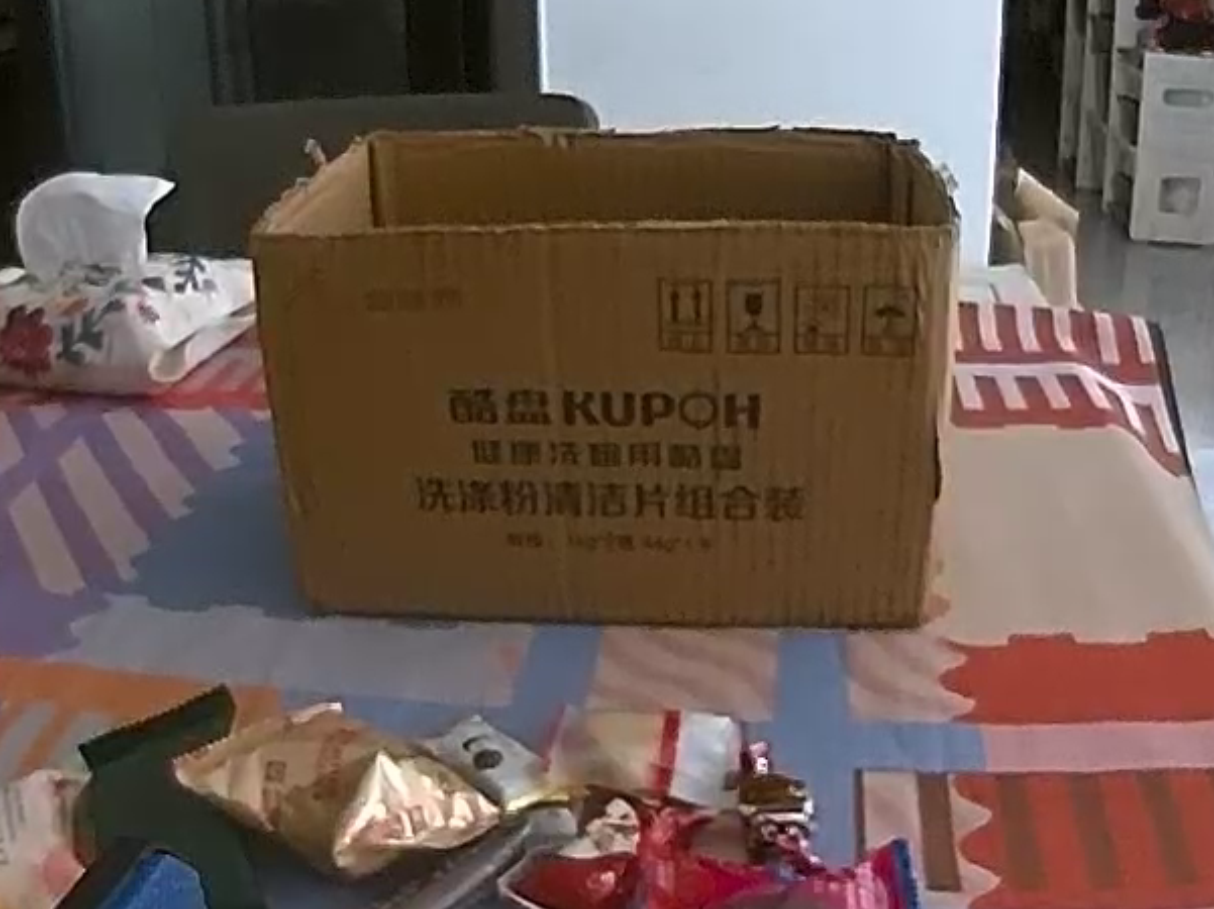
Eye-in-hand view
How wide is the cardboard box at x=568, y=372, so I know how far to open the claw? Reply in plain English.
22.8 centimetres wide.
Checking: how far is the snack packet at x=344, y=792 from my camera right now? Reply in plain English.
31.3 centimetres, roughly.
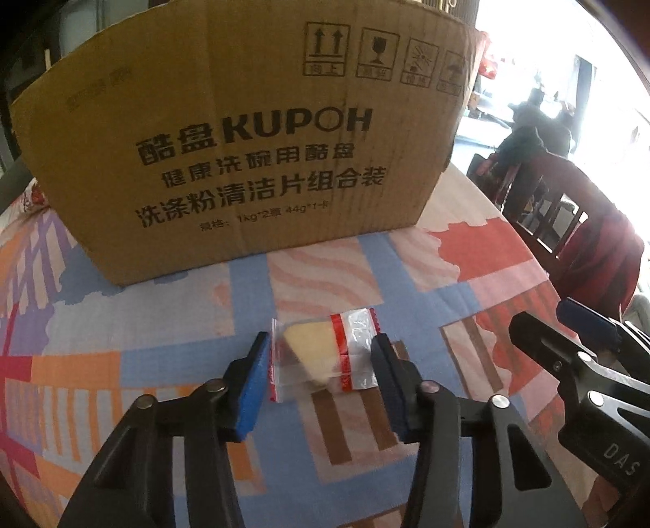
How wide is the pale snack at x=312, y=341, so I know how far to open the claw? Reply in plain English.
2.2 centimetres wide.
Checking: how far is the cardboard box at x=202, y=133 from my camera right now? Reply in plain English.
7.9 centimetres, roughly.
